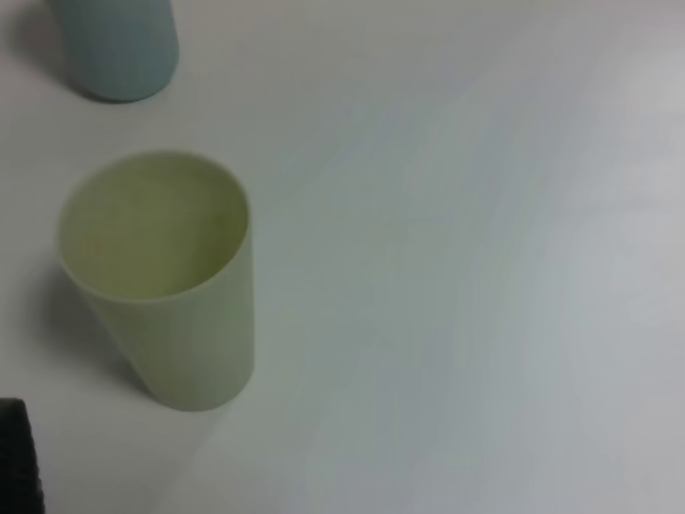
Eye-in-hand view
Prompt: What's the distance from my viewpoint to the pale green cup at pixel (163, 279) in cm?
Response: 38.9 cm, roughly.

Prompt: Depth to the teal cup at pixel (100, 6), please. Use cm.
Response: It's 44.9 cm away.

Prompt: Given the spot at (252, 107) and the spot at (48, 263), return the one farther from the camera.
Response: The spot at (252, 107), it's more distant.

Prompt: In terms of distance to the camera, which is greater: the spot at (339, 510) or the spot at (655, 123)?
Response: The more distant is the spot at (655, 123).

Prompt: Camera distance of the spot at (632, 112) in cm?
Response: 53.0 cm or so.

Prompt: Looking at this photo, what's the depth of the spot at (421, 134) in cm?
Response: It's roughly 51.3 cm from the lens.

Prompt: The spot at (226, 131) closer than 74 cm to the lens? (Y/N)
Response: Y

